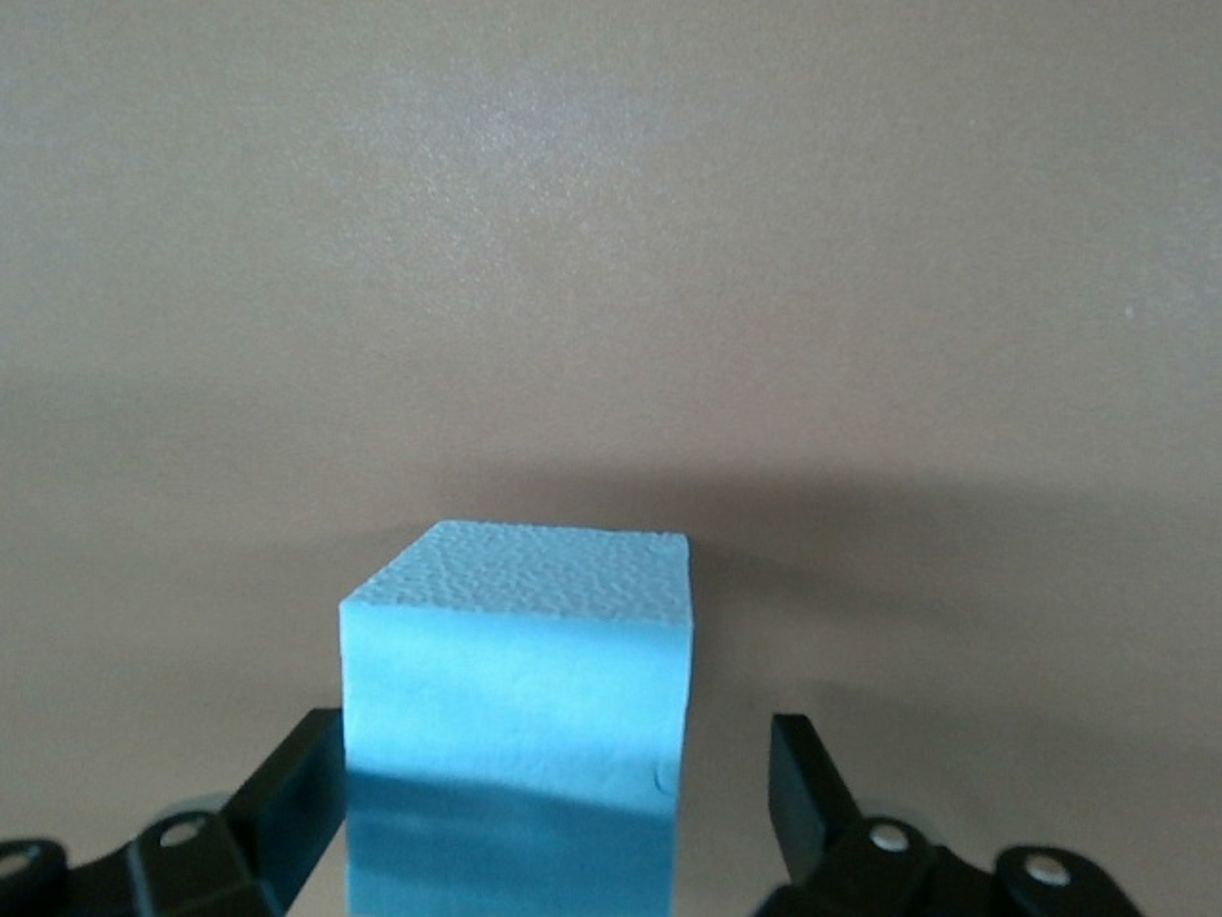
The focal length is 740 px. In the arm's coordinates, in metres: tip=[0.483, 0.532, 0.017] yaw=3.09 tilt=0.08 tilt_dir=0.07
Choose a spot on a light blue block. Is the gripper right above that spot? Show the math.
Light blue block: pixel (518, 707)
Where the gripper would land: (567, 730)
Gap right in the picture ≈ -0.002 m
Gap up in the picture ≈ 0.024 m
Picture right, in the arm's axes = (cos(yaw), sin(yaw)) = (cos(3.09), sin(3.09)) = (-0.999, 0.052)
Picture up, in the arm's axes = (-sin(yaw), cos(yaw)) = (-0.052, -0.999)
Move = gap right · picture right + gap up · picture up = -0.002 · (-0.999, 0.052) + 0.024 · (-0.052, -0.999) = (0.001, -0.024) m
New position = tip + move = (0.483, 0.532) + (0.001, -0.024) = (0.484, 0.508) m
Length of the move = √(0.001² + (-0.024)²) = 0.024 m
Lined up (within 0.02 m)? 0.024 ≥ 0.02, so no
